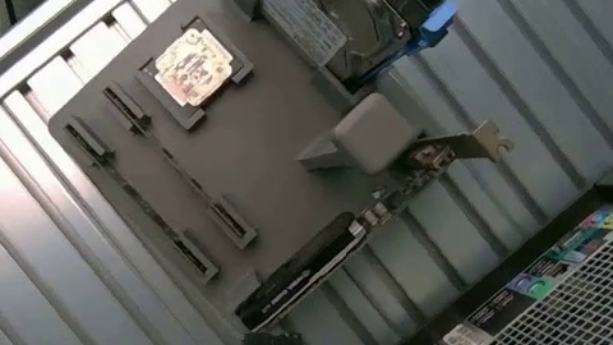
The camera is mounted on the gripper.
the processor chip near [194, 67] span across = 50 mm
